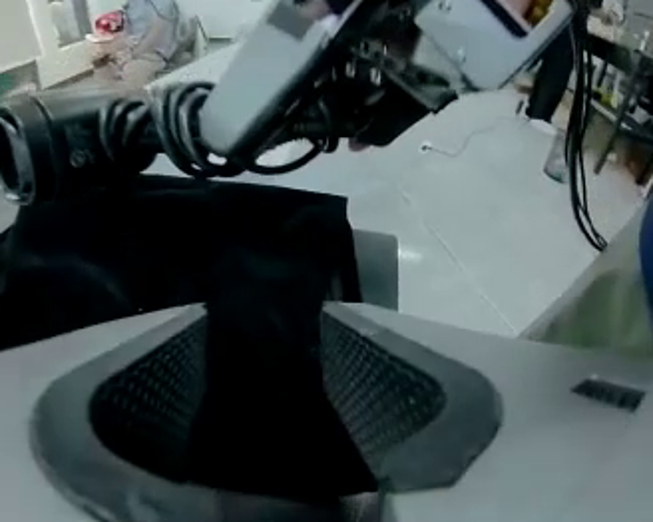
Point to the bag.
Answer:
(136, 248)

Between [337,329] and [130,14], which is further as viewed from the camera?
[130,14]

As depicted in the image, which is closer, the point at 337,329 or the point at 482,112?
the point at 337,329

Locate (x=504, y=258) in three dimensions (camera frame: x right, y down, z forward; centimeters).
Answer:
(84.4, 2.3, 140.4)

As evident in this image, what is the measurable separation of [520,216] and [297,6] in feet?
6.024

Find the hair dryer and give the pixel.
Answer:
(68,138)

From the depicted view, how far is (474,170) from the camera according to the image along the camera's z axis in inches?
71.79

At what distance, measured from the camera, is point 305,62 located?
0.366ft

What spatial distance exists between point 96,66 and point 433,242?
249.9cm

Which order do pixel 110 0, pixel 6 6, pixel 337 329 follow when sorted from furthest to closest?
pixel 110 0, pixel 6 6, pixel 337 329

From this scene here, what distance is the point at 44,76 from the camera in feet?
6.894

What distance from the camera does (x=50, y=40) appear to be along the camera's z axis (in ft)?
6.420

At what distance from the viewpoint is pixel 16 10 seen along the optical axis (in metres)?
1.390

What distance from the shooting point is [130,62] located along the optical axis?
1412 millimetres

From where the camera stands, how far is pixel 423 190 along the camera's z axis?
1.685m

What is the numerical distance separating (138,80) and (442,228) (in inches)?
82.07

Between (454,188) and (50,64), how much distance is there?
4392 millimetres

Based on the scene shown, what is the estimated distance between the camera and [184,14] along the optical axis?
160.1cm

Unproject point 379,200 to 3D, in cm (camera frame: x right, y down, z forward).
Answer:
(28.9, -31.5, 161.2)
